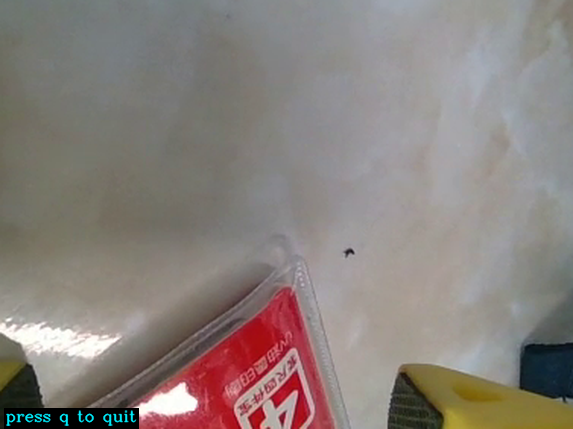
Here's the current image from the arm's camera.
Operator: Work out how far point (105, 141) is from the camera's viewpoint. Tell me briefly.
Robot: The camera is 3.4 in from point (105, 141).
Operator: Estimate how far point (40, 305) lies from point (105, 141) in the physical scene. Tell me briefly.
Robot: Just about 1.1 in.
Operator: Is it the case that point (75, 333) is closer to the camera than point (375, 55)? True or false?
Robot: true
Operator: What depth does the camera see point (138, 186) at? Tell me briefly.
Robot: 3.6 in, roughly.
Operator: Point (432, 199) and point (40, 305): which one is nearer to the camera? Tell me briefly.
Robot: The nearer one is point (40, 305).
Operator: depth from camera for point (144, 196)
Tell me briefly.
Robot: It's roughly 3.7 in from the lens.
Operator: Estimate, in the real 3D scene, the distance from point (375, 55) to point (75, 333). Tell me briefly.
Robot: ~2.9 in
